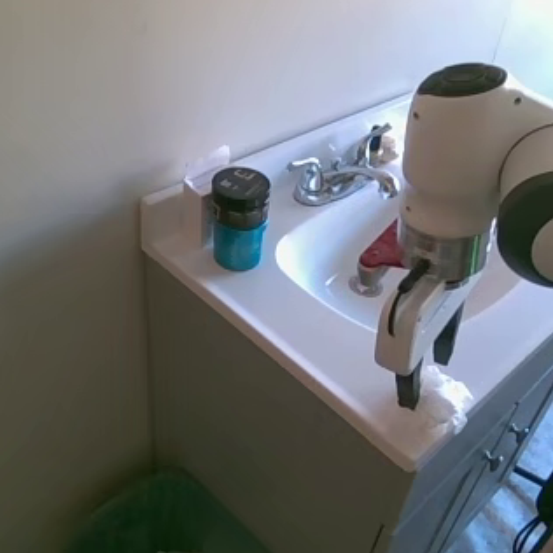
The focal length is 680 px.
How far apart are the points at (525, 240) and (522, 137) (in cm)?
10.9
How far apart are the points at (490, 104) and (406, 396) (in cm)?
31.9
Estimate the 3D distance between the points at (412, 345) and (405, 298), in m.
0.04
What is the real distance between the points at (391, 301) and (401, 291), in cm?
2.1
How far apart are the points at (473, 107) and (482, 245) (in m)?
0.13
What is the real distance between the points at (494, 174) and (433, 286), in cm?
11.5
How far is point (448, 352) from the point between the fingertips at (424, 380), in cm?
4.4
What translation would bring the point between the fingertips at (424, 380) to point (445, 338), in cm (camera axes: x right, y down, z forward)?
2.4, -4.7, 0.3
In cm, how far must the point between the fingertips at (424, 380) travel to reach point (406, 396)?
5.6
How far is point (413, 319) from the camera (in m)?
0.60
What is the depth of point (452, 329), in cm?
75.7
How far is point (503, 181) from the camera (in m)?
0.56
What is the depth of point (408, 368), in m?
0.63
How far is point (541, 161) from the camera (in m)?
0.52
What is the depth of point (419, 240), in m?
0.61
